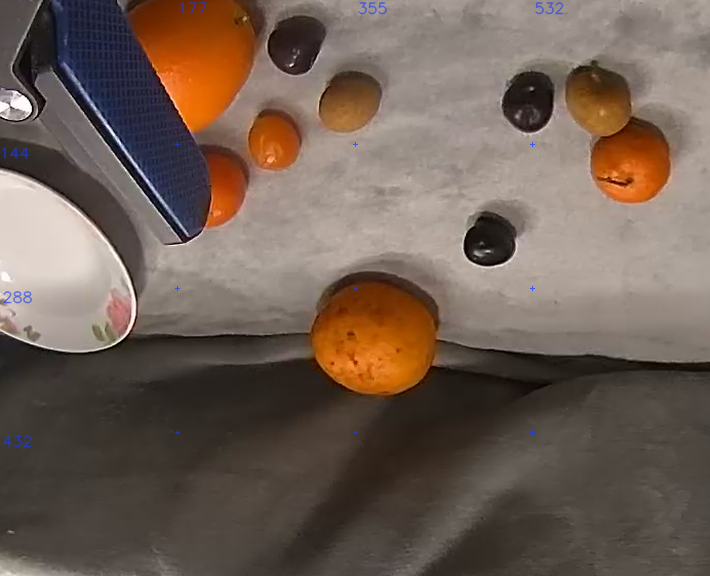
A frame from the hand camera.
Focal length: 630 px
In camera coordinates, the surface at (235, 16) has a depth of 9.6 in.
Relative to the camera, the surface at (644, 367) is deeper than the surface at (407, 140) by 3.4 in.
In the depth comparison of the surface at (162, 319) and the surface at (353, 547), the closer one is the surface at (353, 547).
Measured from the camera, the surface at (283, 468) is 15.3 in away.
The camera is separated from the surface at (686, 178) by 10.9 in.
